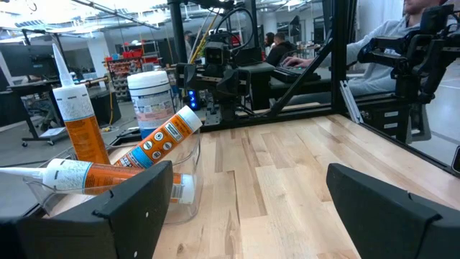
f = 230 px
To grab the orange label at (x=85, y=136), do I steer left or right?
Left.

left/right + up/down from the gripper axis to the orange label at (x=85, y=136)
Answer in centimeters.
26.0cm to the left and 8.5cm down.

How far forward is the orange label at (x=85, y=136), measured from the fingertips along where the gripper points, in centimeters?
26.7cm.

